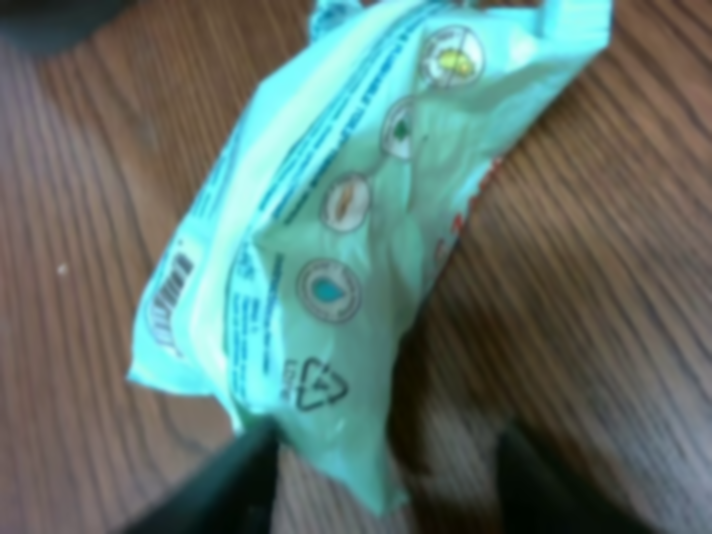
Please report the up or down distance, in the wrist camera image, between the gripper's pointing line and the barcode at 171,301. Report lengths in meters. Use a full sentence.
In the gripper frame, the vertical correction needed to align with the barcode at 171,301 is 0.025 m up.
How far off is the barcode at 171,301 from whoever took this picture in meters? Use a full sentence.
Measured from the camera, the barcode at 171,301 is 0.095 m away.
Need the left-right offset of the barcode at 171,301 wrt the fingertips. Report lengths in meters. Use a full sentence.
The side-to-side move that centers the gripper on the barcode at 171,301 is 0.043 m to the left.
